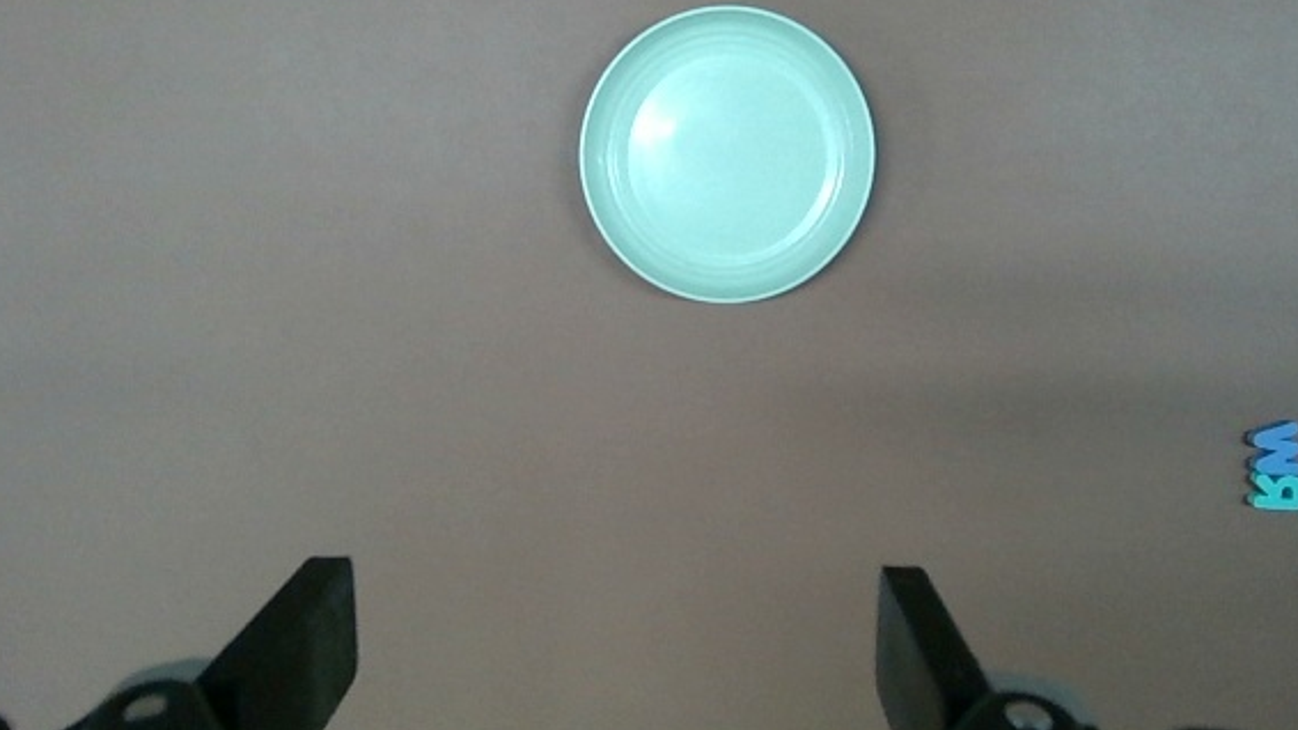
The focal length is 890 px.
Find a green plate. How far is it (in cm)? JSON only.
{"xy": [725, 136], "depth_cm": 62.1}
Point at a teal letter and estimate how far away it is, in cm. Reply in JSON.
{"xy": [1276, 492], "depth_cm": 63.4}
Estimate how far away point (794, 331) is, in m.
0.639
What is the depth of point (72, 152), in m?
0.647
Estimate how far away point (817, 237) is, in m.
0.616
